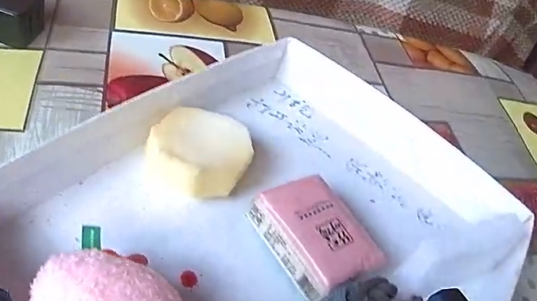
Q1. To reach the white shallow tray located at (413, 171), which way would the black charger need to slide across the image, right or left?
A1. right

Q2. In the image, should the white shallow tray located at (413, 171) move up or down to reach the pink packet?
A2. down

Q3. Is the yellow hexagonal sponge narrow enough for a 0.1 metres grip? True or false?
A3. true

Q4. Is the yellow hexagonal sponge to the left or right of the black charger in the image?
A4. right

Q5. For the white shallow tray located at (413, 171), the stationary target, which direction must the pink packet be moved horizontally in the image?
A5. right

Q6. Ignoring left and right, is the white shallow tray located at (413, 171) up or down from the black charger in the picture?
A6. down

Q7. Ignoring left and right, is the yellow hexagonal sponge up or down from the pink packet in the picture?
A7. up

